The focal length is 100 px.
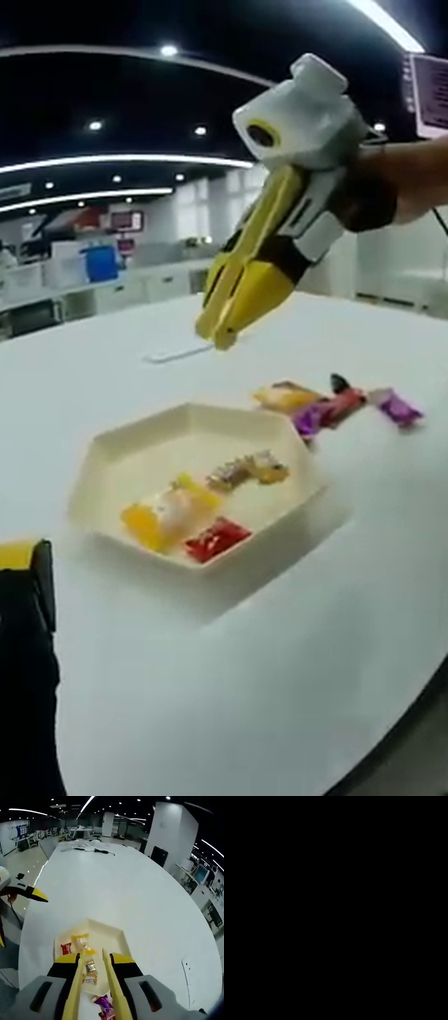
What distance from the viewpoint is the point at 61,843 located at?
978 mm

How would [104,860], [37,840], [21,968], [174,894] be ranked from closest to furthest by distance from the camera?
[21,968], [174,894], [104,860], [37,840]

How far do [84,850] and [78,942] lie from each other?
2.938 ft

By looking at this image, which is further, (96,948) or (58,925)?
(58,925)

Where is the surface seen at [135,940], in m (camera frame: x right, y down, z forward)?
(0.082, 0.108, 0.316)

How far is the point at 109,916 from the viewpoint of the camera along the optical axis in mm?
358

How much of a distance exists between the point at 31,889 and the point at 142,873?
2.349ft

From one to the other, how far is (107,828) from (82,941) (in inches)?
242.67

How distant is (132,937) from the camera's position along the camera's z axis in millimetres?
322

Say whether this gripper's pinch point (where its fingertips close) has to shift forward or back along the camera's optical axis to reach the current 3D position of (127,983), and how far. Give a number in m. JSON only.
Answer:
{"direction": "back", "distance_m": 0.071}

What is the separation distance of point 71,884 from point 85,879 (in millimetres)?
87

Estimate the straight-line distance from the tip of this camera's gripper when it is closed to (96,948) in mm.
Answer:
152

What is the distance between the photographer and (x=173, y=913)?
473 mm

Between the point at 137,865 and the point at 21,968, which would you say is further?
the point at 137,865

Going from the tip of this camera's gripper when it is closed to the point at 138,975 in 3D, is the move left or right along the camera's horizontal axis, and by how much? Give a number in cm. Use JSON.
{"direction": "right", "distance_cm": 3.4}

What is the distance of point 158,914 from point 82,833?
5.34 m

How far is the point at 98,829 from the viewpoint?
4197 millimetres

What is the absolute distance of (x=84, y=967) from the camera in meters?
0.22

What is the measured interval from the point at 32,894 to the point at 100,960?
0.25 meters

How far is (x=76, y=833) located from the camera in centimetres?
366.4

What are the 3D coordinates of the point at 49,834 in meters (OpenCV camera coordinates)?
(-3.678, -4.781, 3.972)

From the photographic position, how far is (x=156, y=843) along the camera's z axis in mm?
2138

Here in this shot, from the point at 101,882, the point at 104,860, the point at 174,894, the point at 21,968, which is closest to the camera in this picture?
the point at 21,968

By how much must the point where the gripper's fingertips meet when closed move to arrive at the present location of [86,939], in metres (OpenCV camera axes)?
(-0.059, 0.029, 0.125)

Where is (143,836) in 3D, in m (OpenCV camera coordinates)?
(2.011, -4.052, 4.404)

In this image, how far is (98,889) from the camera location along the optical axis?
45.1cm

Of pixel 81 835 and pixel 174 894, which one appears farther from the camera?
pixel 81 835
